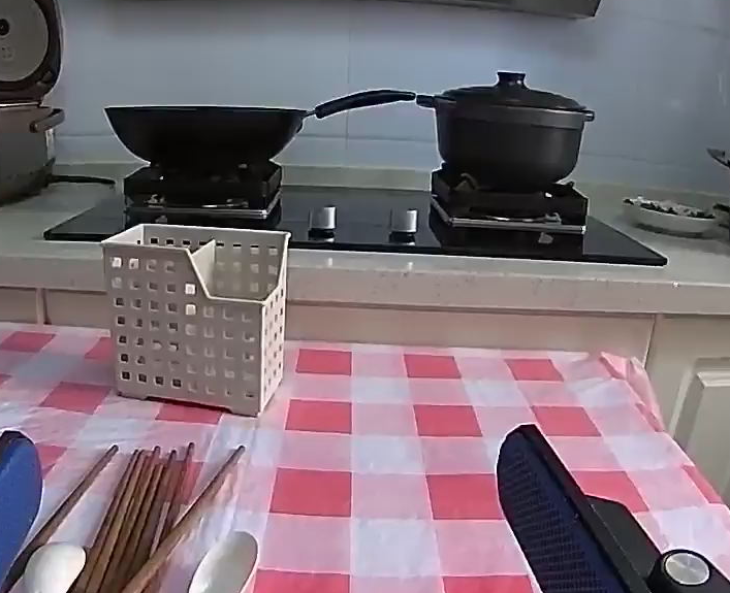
Query: distance from camera to point 621,136 in cm? Round it. Answer in JSON.
Result: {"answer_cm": 124}
Query: distance from camera to point 583,329 in cm? Round it. Answer in JSON.
Result: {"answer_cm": 72}
Query: distance from camera to point 368,523 in cm? Round it. Answer in JSON.
Result: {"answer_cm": 41}
Query: distance from camera to point 263,130 in cm? Round it. Answer in JSON.
Result: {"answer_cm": 85}
Query: distance from camera to point 454,493 in cm? Round it. Answer in JSON.
Result: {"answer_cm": 45}
Query: distance from camera to point 442,488 in cm? Round it. Answer in JSON.
Result: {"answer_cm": 46}
